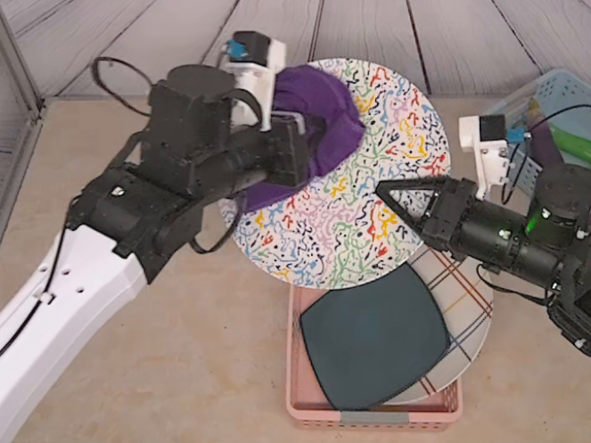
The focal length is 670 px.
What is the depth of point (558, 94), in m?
1.19
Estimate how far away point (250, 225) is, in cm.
72.3
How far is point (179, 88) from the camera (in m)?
0.54
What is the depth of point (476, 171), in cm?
65.2
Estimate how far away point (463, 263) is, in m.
0.90
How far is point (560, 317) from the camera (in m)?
0.57
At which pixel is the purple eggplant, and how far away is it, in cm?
(542, 146), 114.2 cm
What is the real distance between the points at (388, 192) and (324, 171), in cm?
6.9
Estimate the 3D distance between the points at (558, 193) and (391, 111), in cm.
22.0
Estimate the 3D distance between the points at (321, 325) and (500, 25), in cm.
59.2
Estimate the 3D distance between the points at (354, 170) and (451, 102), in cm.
60.2
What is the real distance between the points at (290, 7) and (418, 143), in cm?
50.2
